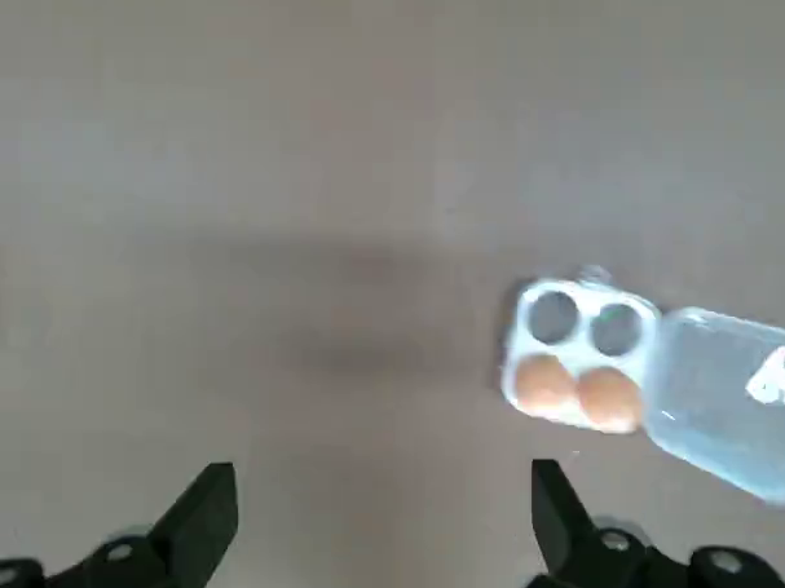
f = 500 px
Taken left-right from the claw, the brown egg seen at <545, 385> is located 101 millimetres right.
